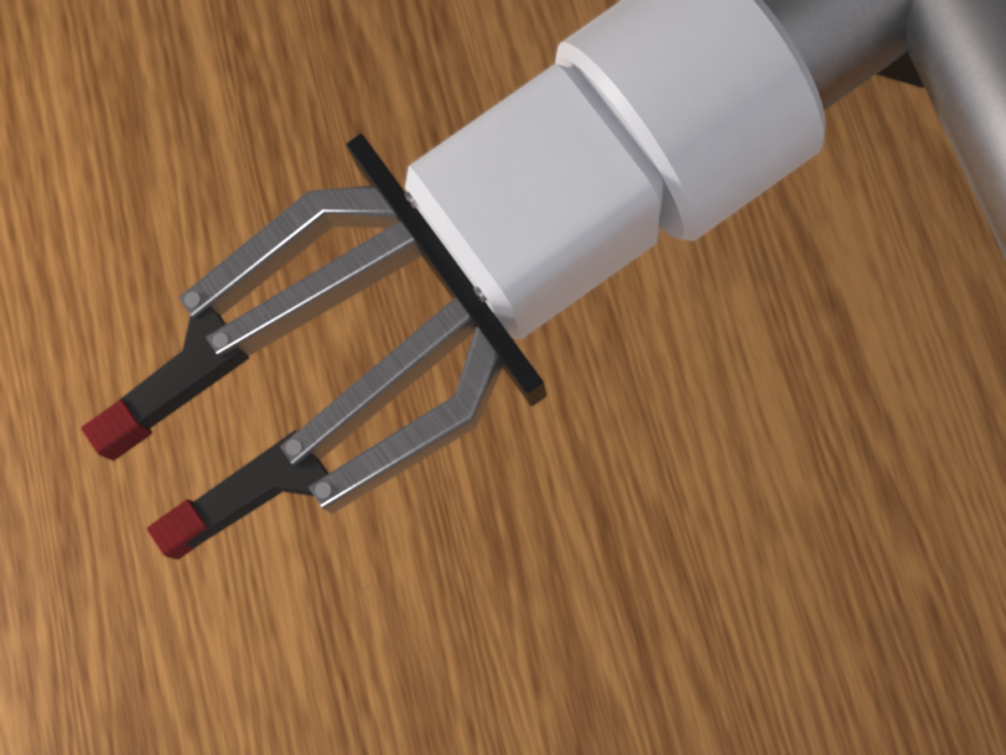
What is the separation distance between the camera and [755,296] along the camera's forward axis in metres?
0.72

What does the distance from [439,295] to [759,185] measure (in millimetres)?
289

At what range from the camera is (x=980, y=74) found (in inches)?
16.80

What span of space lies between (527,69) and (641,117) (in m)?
0.34

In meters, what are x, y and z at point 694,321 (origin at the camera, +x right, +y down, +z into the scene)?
(0.087, -0.025, 0.721)

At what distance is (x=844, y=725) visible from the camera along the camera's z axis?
66.3 cm

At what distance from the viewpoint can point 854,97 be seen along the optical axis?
0.76 metres

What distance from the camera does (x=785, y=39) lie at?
435 mm

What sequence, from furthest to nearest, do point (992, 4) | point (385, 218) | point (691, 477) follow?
point (691, 477), point (385, 218), point (992, 4)

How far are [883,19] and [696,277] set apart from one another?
28.4 cm

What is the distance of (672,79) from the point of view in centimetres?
43.3

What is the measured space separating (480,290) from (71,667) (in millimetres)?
328

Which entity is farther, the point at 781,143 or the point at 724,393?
the point at 724,393

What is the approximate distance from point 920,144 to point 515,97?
36.2 cm

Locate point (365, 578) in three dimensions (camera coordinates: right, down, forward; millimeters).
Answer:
(-60, 87, 684)

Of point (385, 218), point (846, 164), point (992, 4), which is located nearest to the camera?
point (992, 4)

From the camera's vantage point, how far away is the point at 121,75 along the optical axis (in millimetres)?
763

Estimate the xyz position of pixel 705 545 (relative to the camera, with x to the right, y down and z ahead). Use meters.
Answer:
(0.088, 0.073, 0.688)

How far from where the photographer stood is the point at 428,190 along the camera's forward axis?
17.31 inches

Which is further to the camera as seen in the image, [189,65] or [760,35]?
[189,65]

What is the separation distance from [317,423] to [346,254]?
0.05 m

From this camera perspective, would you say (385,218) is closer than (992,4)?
No

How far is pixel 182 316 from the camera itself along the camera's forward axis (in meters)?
0.72
